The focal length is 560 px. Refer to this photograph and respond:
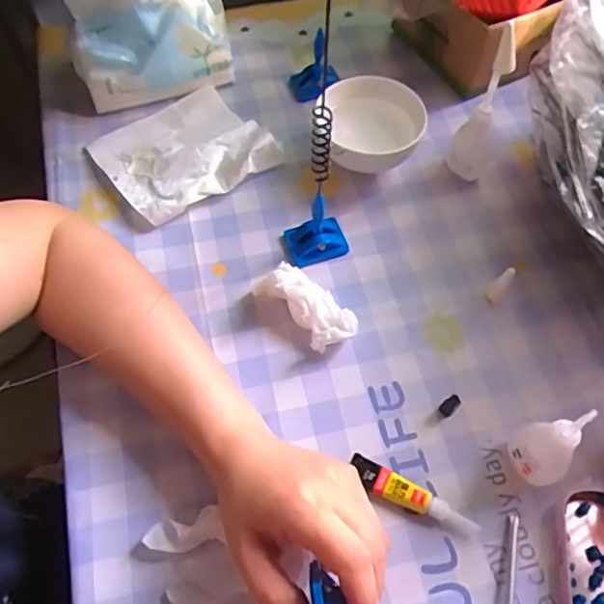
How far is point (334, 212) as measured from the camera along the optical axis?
1.527 feet

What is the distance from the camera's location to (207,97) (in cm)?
51.3

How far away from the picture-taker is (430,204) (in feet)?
1.528

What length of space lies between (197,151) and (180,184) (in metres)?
0.033

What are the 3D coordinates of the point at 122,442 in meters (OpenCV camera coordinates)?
(-0.118, 0.092, 0.367)

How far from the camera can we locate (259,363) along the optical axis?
39.6cm

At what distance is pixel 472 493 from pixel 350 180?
0.261 m

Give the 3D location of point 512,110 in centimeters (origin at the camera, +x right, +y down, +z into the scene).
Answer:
(20.4, -18.5, 54.3)

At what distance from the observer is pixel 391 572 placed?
33.0 cm

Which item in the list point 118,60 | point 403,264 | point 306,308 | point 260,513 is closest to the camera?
point 260,513

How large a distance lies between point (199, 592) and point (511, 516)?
19.3 centimetres

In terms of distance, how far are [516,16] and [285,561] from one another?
455 millimetres

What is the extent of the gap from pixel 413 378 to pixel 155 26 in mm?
380

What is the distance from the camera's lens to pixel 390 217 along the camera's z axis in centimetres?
45.6

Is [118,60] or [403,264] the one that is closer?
[403,264]

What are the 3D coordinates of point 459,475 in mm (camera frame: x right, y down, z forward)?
(101, 111, 359)

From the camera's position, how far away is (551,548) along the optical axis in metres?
0.336

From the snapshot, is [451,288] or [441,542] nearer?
[441,542]

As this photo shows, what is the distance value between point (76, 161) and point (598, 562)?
1.570 feet

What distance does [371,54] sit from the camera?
22.83 inches

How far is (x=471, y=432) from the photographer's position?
0.373 m

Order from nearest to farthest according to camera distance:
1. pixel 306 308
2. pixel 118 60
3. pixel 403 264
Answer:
1. pixel 306 308
2. pixel 403 264
3. pixel 118 60

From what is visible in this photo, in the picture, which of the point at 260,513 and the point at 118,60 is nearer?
the point at 260,513
